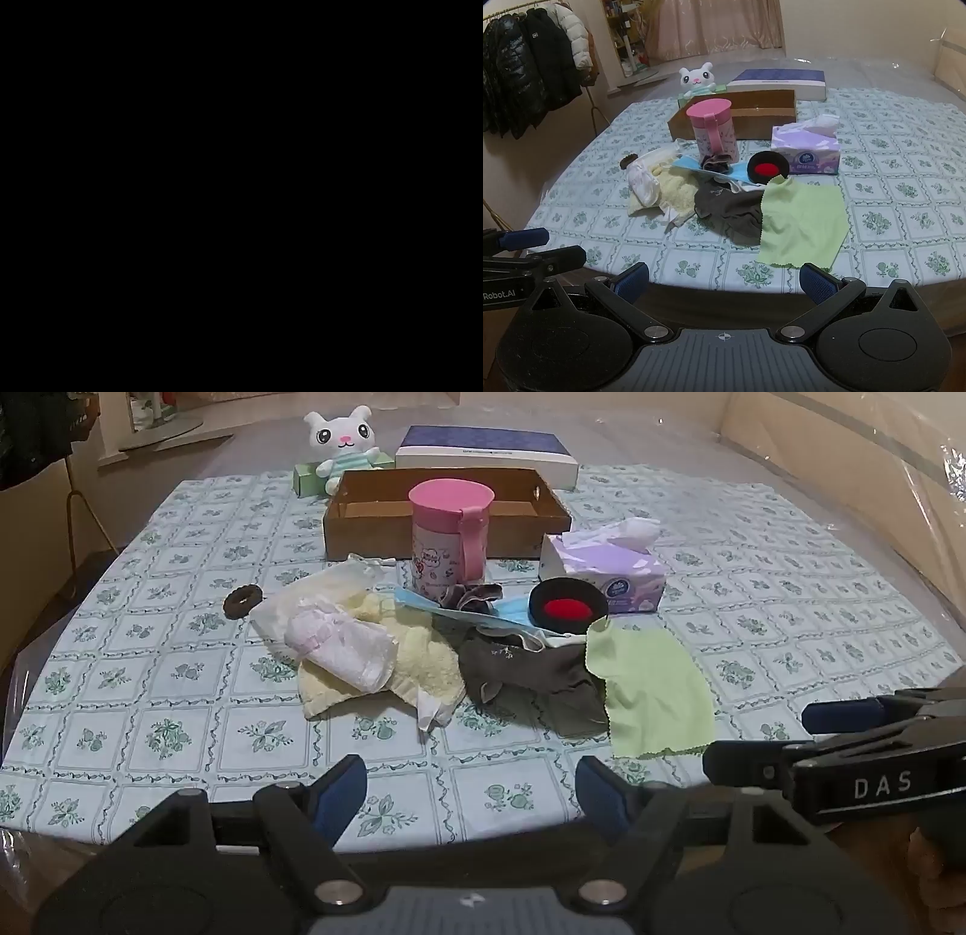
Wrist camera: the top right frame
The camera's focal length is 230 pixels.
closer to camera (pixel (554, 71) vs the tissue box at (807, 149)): The tissue box at (807, 149).
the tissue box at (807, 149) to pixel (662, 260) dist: 32 centimeters.
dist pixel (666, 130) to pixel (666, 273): 51 centimeters.
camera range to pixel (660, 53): 210 centimeters.
